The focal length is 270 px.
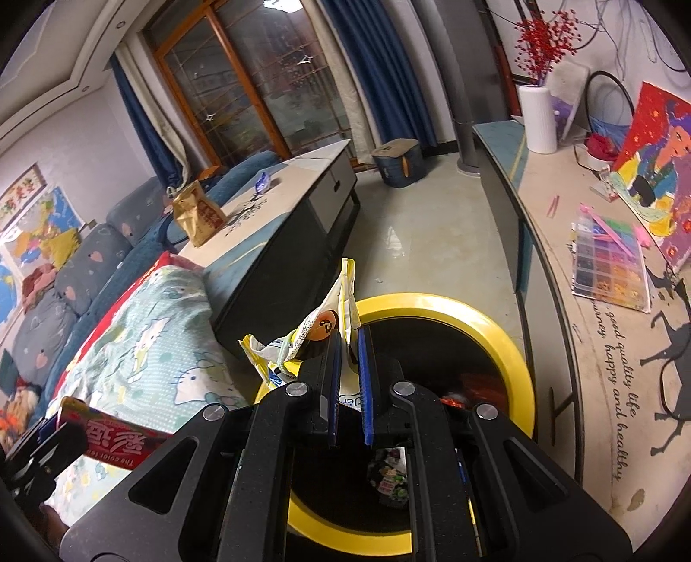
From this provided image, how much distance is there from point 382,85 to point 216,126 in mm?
1778

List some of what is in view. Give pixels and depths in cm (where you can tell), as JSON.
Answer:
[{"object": "TV cabinet", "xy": [562, 225], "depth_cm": 34.9}, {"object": "bead box", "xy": [609, 268]}, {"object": "white vase", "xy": [538, 119], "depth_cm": 47.6}]

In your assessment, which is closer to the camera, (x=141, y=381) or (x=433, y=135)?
(x=141, y=381)

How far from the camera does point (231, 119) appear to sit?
212.5cm

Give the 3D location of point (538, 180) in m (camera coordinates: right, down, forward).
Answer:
(0.442, -0.216, 0.461)

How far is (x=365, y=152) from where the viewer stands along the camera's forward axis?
5.899ft

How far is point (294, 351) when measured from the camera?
0.137 meters

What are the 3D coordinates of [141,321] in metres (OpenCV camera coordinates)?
(-0.369, 0.084, 0.374)

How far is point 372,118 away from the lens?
1.616 meters

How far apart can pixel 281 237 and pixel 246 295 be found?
245mm

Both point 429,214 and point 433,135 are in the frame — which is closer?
point 429,214

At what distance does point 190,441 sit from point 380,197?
65.05 inches

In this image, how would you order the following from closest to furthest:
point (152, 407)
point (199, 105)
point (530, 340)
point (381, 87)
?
point (152, 407)
point (530, 340)
point (381, 87)
point (199, 105)

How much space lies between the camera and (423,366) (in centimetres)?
31.9

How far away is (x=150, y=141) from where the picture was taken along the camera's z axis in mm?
1958

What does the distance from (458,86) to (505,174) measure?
98.1 centimetres

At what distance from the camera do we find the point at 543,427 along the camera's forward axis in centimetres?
31.6

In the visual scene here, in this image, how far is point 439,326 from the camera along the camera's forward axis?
0.271 meters
